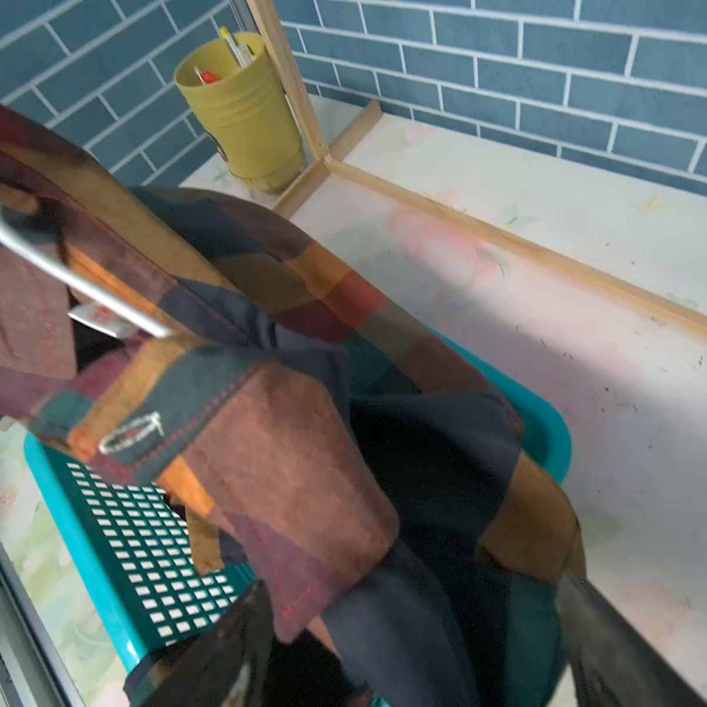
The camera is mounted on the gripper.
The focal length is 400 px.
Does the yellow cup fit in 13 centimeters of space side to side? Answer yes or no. Yes.
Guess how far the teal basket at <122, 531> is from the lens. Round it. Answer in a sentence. The depth of the teal basket at <122, 531> is 29 centimeters.
